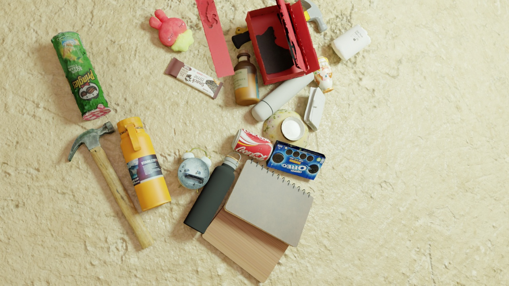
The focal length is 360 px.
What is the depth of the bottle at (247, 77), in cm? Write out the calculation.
Edge pixels: (243, 49), (248, 105)
Actual size parallel to the image plane ≈ 16.1 cm
Size in the image = sqrt((248 - 243)^2 + (105 - 49)^2) = 56 px
Depth = focal length * actual size / size in the image = 360 * 16.1 / 56 = 103.5 cm
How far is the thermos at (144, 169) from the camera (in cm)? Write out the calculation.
Edge pixels: (127, 118), (157, 206)
Actual size parallel to the image plane ≈ 23.5 cm
Size in the image = sqrt((157 - 127)^2 + (206 - 118)^2) = 93 px
Depth = focal length * actual size / size in the image = 360 * 23.5 / 93 = 91.0 cm
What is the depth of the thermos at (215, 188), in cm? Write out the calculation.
Edge pixels: (236, 152), (193, 229)
Actual size parallel to the image plane ≈ 23.4 cm
Size in the image = sqrt((236 - 193)^2 + (229 - 152)^2) = 88 px
Depth = focal length * actual size / size in the image = 360 * 23.4 / 88 = 95.7 cm
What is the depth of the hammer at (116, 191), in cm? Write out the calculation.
Edge pixels: (103, 124), (145, 248)
Actual size parallel to the image plane ≈ 33.0 cm
Size in the image = sqrt((145 - 103)^2 + (248 - 124)^2) = 131 px
Depth = focal length * actual size / size in the image = 360 * 33.0 / 131 = 90.7 cm
